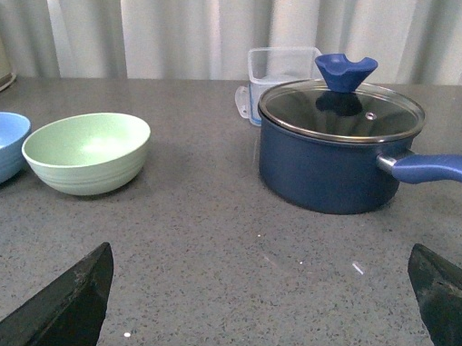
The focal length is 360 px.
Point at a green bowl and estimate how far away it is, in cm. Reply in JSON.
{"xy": [89, 153], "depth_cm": 45.5}
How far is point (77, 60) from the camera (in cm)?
77.4
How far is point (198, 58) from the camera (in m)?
0.785
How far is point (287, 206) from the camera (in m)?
0.384
